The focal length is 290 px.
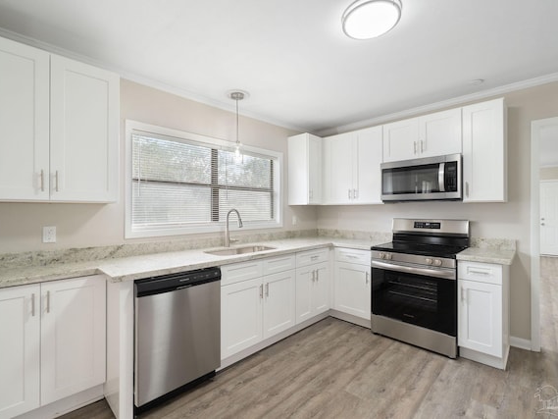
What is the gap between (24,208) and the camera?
203 centimetres

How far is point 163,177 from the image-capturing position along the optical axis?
2.80 metres

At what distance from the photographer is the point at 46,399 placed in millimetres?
1791

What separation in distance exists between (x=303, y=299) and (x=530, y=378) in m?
1.95

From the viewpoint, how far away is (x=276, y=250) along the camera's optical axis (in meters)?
2.86

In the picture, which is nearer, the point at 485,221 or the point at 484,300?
the point at 484,300

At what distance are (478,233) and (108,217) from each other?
142 inches

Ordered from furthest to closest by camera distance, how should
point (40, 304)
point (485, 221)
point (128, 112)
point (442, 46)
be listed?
point (485, 221) → point (128, 112) → point (442, 46) → point (40, 304)

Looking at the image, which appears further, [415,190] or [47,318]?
[415,190]

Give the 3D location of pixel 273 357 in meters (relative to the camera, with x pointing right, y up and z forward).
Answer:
(-0.06, -1.36, 2.64)

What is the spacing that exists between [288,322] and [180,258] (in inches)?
52.2

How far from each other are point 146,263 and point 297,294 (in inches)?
62.9

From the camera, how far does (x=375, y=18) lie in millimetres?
1689

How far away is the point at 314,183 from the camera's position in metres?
3.94

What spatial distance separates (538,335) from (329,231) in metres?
2.50

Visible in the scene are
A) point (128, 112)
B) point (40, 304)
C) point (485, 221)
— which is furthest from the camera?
point (485, 221)

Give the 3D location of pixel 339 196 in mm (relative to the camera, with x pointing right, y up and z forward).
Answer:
(814, 171, 3886)

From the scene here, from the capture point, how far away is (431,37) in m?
2.02

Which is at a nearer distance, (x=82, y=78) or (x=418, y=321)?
(x=82, y=78)

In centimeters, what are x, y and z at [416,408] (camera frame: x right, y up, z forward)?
(93, -135, 196)

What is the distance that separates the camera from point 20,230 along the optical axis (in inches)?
79.4

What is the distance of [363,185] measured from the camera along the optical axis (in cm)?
364

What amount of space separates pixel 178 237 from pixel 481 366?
2.97 meters
